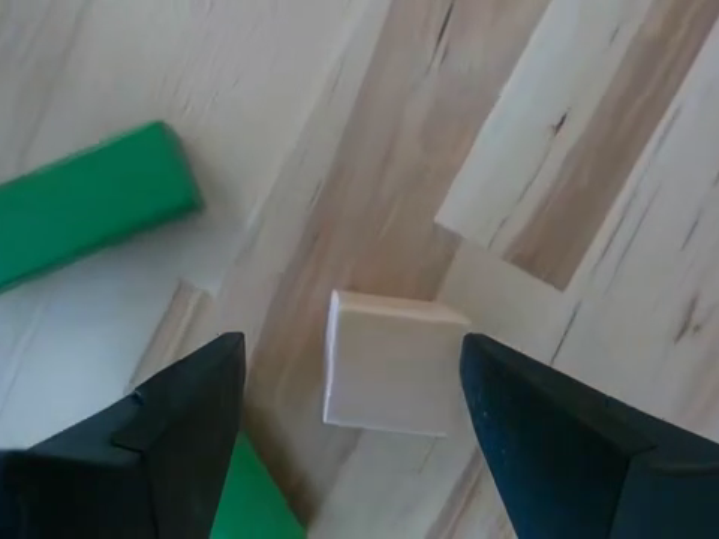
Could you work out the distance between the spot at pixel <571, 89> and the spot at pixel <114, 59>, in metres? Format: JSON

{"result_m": 0.126}

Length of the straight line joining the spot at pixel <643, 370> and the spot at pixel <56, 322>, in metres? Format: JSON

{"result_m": 0.170}

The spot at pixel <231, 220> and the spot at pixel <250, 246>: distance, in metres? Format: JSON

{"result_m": 0.009}

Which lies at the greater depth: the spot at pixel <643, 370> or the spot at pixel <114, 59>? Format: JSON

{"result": "spot at pixel <643, 370>"}

